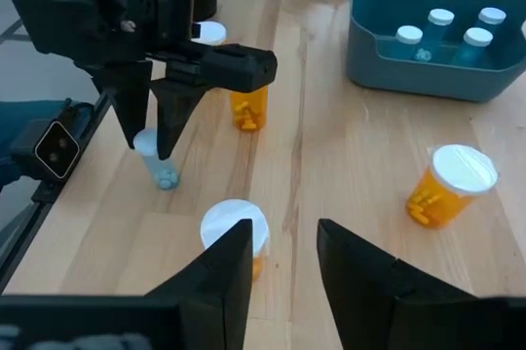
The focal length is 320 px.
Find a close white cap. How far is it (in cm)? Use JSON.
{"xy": [465, 173], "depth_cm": 22.9}
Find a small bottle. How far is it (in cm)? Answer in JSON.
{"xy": [162, 169], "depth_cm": 27.9}
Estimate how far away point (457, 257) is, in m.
0.260
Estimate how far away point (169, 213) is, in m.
0.291
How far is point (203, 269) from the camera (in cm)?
6.8
